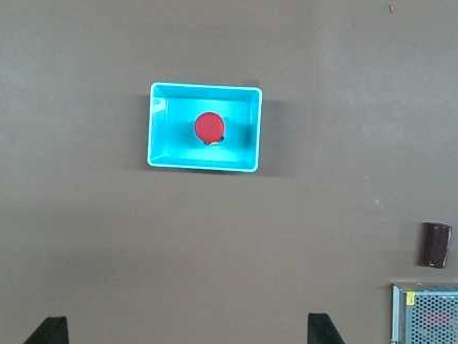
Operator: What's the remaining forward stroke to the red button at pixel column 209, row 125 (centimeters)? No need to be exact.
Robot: 36 cm.
